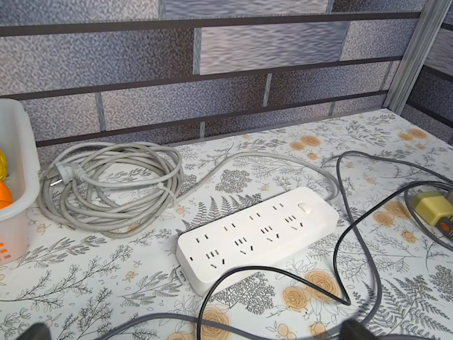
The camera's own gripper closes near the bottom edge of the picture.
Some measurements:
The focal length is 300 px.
**Question:** I need to line up with the white power strip at 261,235. How far sideways? In inches, please. Roughly is fine. Leave out the unit. Count left as positive.
**Answer:** -4

**Question:** How far ahead along the tool axis is the white power strip at 261,235 from the TCP? In inches, please. Roughly is fine. Leave out the unit.
**Answer:** 10

